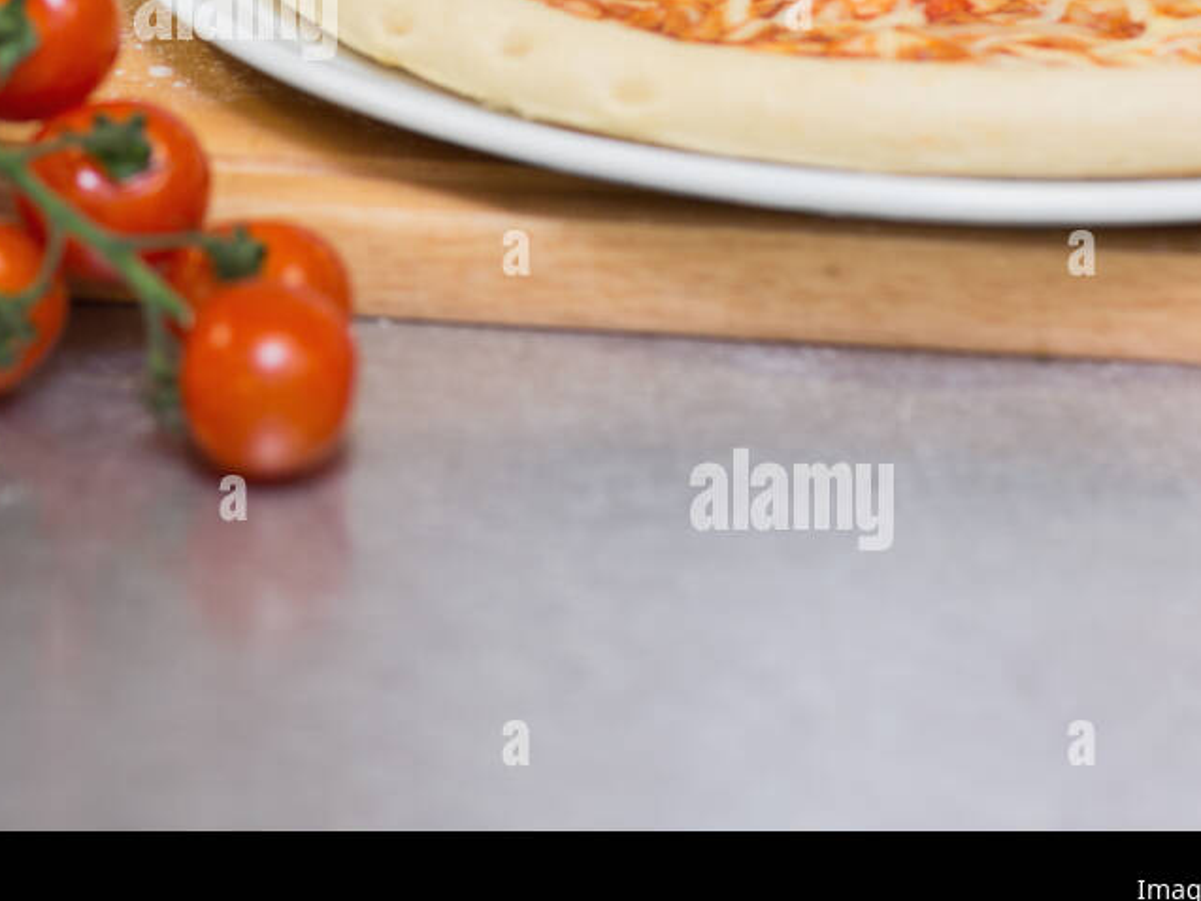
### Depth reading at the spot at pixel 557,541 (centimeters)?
65.3 cm.

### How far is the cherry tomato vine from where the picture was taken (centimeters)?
68.1 cm.

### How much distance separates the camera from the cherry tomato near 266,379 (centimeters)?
64.3 cm.

